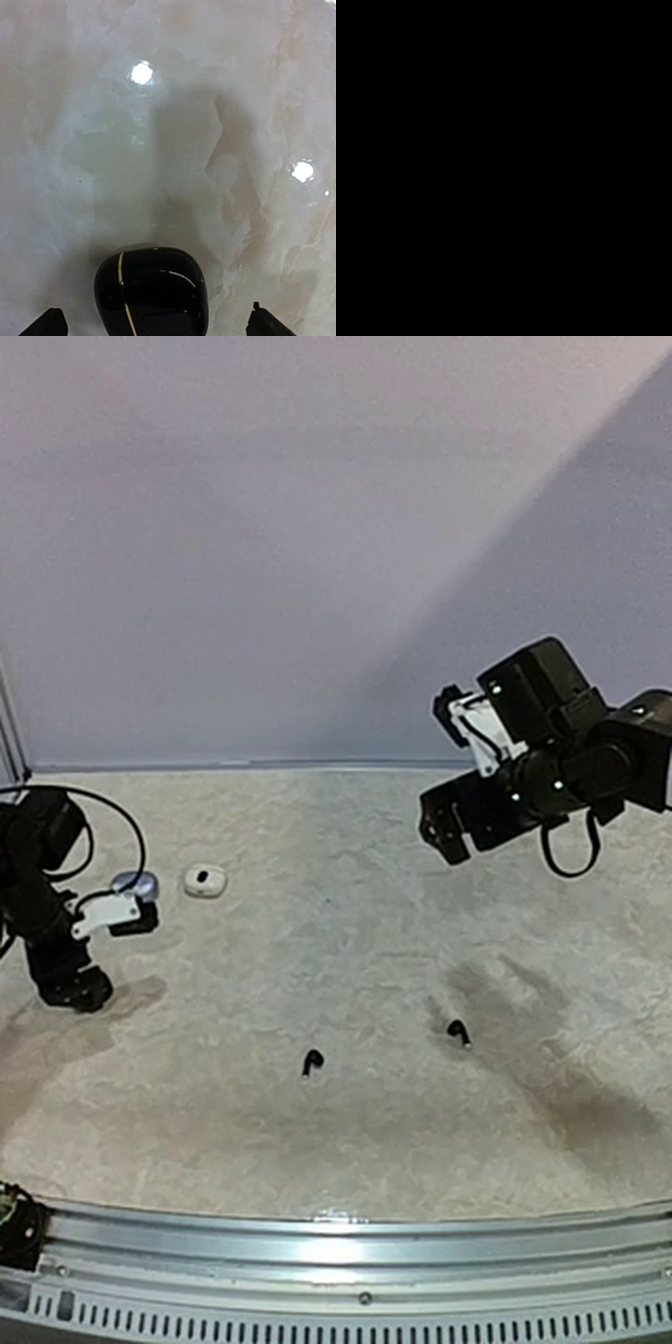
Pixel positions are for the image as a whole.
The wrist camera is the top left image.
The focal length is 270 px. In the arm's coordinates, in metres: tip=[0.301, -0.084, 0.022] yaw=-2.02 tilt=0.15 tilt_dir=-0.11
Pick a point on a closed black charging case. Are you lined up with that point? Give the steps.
Closed black charging case: at (151, 299)
Spot straight below the gripper: (156, 320)
Error right in the picture: about -0.002 m
Error up in the picture: about 0.010 m
Picture right, in the arm's axes = (cos(yaw), sin(yaw)) = (cos(-2.02), sin(-2.02)) = (-0.434, -0.901)
Picture up, in the arm's axes = (-sin(yaw), cos(yaw)) = (0.901, -0.434)
Move = error right * picture right + error up * picture up = -0.002 * (-0.434, -0.901) + 0.010 * (0.901, -0.434) = (0.010, -0.003) m
Target = tip + move = (0.301, -0.084) + (0.010, -0.003) = (0.311, -0.087) m
Length of the move = sqrt(0.010^2 + (-0.003)^2) = 0.010 m
Lined up (within 0.02 m)? 0.010 < 0.02, so yes
